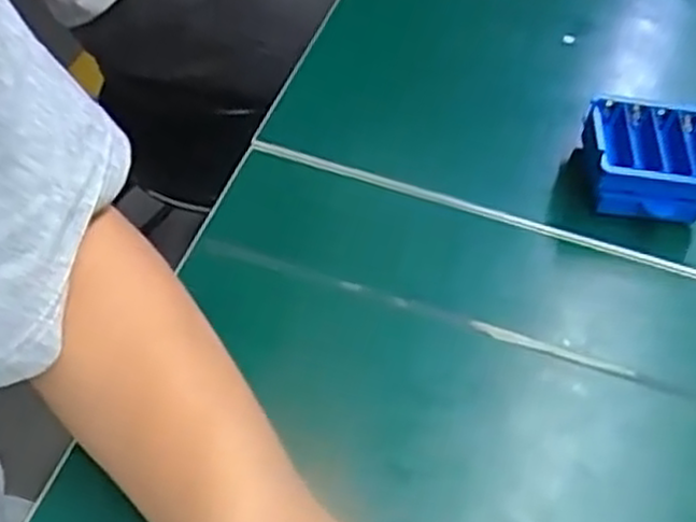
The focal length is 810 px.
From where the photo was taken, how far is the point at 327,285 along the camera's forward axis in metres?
0.408

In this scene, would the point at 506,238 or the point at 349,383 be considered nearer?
the point at 349,383

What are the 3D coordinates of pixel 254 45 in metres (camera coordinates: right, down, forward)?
(-0.088, -0.200, 0.779)

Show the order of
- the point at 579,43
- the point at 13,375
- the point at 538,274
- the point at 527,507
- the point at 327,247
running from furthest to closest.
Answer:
the point at 579,43 > the point at 327,247 > the point at 538,274 > the point at 527,507 > the point at 13,375

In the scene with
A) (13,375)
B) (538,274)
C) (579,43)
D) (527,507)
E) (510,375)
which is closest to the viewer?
(13,375)

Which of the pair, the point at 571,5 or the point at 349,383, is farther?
the point at 571,5

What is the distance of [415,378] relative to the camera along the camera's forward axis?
37.7 cm

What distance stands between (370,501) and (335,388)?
5.7 centimetres

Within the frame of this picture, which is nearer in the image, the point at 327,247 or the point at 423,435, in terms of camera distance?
the point at 423,435

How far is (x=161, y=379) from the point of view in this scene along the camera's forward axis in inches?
11.85

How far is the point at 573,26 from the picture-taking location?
572 mm

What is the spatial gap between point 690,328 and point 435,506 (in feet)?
0.554

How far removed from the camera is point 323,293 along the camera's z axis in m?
0.405

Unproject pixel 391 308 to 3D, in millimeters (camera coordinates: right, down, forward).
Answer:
(21, 24, 400)

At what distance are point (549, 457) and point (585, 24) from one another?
343 millimetres

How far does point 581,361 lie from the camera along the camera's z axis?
396 mm

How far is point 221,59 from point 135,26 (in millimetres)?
91

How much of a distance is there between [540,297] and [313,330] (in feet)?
0.394

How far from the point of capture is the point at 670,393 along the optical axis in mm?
390

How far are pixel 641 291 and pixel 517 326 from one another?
0.076m

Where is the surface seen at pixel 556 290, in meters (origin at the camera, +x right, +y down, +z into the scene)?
(0.109, 0.016, 0.427)

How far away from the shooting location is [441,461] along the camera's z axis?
13.99 inches

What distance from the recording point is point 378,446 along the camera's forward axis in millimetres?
356
